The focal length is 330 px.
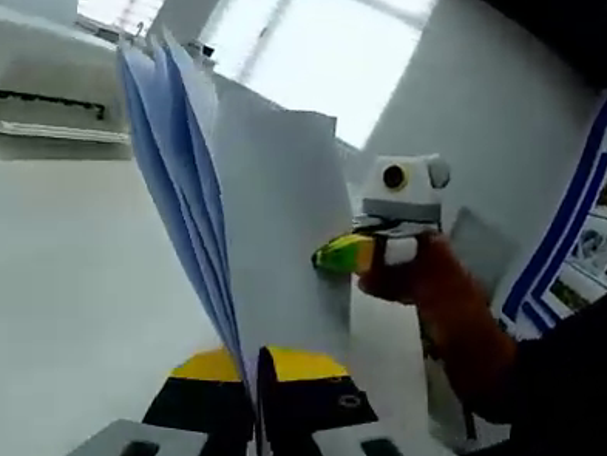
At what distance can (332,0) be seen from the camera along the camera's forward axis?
2198mm

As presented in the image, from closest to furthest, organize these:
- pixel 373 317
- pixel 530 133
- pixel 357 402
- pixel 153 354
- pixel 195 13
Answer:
pixel 357 402 < pixel 153 354 < pixel 373 317 < pixel 530 133 < pixel 195 13

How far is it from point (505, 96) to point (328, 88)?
1456 millimetres

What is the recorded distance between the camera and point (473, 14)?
197.2 cm

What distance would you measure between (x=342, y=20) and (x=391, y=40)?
0.43 m

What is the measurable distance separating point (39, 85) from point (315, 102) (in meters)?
2.26

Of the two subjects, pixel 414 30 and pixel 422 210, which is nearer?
pixel 422 210

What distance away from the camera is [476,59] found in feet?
6.73

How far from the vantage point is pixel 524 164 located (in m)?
2.10

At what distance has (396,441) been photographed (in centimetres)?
5.6

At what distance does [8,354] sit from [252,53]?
9.112 ft

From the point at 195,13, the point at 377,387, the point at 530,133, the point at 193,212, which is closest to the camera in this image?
the point at 193,212

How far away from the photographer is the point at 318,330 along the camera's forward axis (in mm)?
231

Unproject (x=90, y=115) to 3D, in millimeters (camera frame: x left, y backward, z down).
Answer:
(374, -462, -196)

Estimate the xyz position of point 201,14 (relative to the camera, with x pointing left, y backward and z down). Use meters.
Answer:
(0.877, -2.412, -1.944)

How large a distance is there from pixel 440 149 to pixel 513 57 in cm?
105.4

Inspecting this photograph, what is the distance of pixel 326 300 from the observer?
0.24 meters

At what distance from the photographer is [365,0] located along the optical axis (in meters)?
2.15

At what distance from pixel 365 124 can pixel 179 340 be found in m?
2.36

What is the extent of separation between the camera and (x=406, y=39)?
2.15 m

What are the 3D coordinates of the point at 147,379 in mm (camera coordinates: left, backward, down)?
(93, -173, 99)

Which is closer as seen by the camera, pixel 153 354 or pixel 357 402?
pixel 357 402

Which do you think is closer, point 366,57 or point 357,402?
point 357,402
